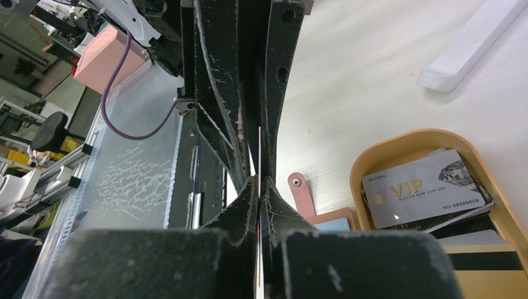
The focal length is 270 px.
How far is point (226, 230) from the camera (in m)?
0.076
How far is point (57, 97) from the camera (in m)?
4.889
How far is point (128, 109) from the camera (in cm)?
76.4
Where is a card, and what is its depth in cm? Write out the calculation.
Pixel: (426, 189)
Edge pixels: (415, 160), (430, 217)
Size in the image = sqrt((430 - 415)^2 + (217 - 160)^2) = 59 px
Real size ≈ 5.3 cm
Distance from the camera = focal length * real size / size in the image = 270 * 5.3 / 59 = 24.3 cm
